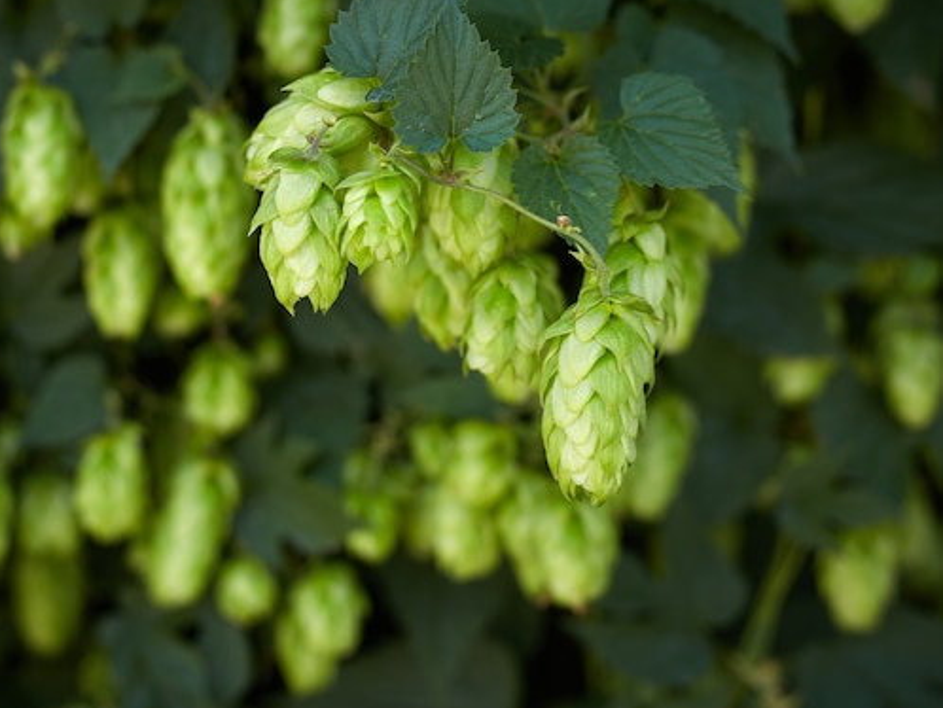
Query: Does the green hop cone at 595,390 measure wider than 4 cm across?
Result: No
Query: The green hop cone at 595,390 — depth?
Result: Maybe 41.0 cm.
